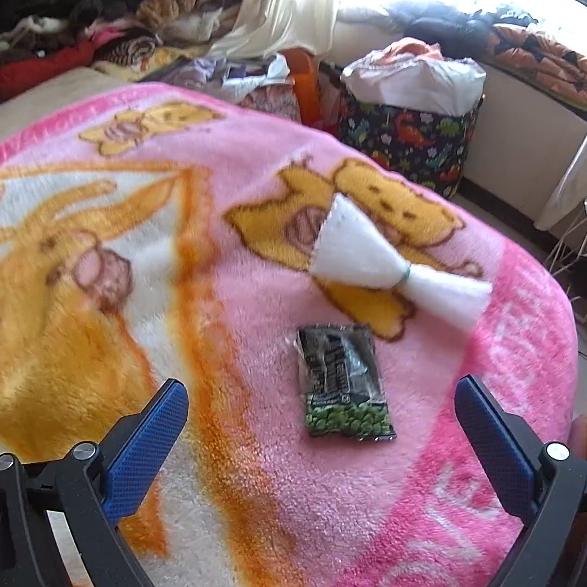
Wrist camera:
> Before I do anything, I need to know how wide the green-pea packet @ <339, 374> is. (Unit: inches)
1.7 inches
> closest to cam between the green-pea packet @ <339, 374> and the fluffy pink blanket @ <132, 242>?
the green-pea packet
> What is the true 3D distance from the green-pea packet @ <339, 374> to the fluffy pink blanket @ <132, 242>? (Unit: inches)
7.4 inches
